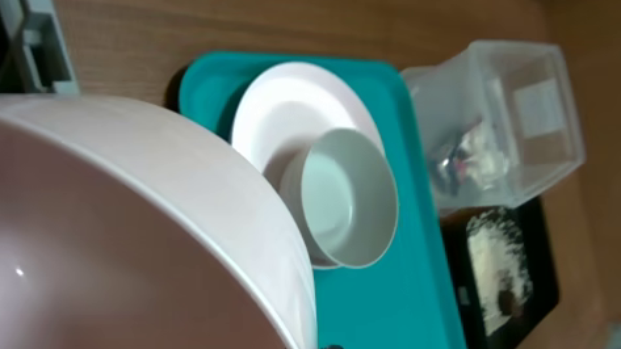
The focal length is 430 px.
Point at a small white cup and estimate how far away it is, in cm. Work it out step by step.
Position in the image: (338, 193)
Edges: (316, 141), (374, 263)
Span in pixels = sqrt((374 - 316)**2 + (263 - 141)**2) = 135 px
True span ~ 11.9 cm
Distance = focal length * true span / span in pixels = 430 * 11.9 / 135 = 37.9 cm
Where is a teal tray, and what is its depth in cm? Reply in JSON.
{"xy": [387, 315], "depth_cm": 45.4}
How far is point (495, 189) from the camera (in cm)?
46.8
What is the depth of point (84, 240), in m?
0.14
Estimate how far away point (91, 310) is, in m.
0.14
